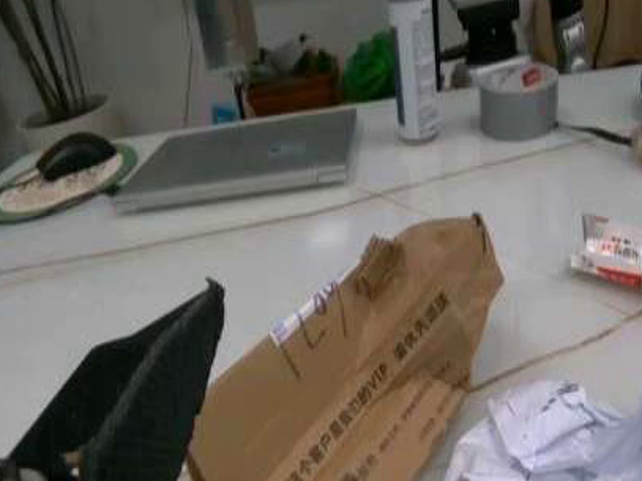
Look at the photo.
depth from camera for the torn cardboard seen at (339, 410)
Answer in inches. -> 12.2 inches
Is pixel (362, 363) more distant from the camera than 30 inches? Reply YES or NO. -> NO
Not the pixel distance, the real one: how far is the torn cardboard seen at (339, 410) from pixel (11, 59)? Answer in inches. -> 118.0 inches
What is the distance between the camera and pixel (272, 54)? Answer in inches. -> 87.2 inches
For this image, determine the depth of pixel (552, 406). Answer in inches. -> 11.1 inches
